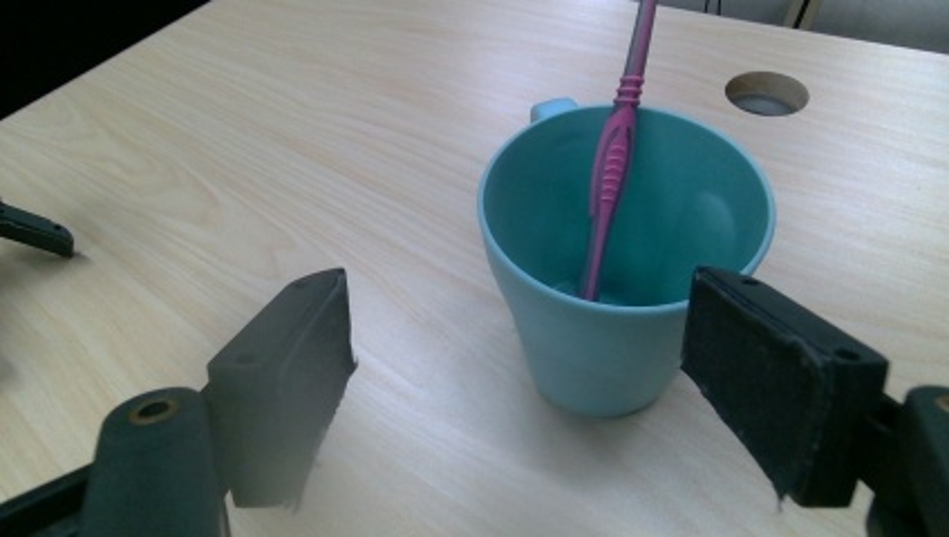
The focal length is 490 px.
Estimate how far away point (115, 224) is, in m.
0.329
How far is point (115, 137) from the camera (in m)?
0.396
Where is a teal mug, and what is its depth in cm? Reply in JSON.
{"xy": [692, 220], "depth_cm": 18.3}
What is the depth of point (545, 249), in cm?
21.3
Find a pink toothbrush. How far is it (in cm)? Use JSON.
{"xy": [614, 151], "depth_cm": 17.2}
